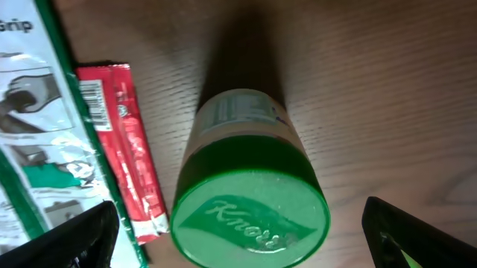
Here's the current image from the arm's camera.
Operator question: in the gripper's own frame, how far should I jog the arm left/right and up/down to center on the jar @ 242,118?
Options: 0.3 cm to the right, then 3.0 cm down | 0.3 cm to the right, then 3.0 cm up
0.3 cm to the right, then 3.0 cm up

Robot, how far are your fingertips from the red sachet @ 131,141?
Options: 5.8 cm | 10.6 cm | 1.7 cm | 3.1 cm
10.6 cm

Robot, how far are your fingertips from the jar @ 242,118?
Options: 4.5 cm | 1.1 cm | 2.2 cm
4.5 cm

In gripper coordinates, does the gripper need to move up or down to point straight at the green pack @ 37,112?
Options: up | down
up

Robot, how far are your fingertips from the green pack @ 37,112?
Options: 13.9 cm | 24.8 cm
13.9 cm

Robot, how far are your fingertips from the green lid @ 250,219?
0.6 cm.

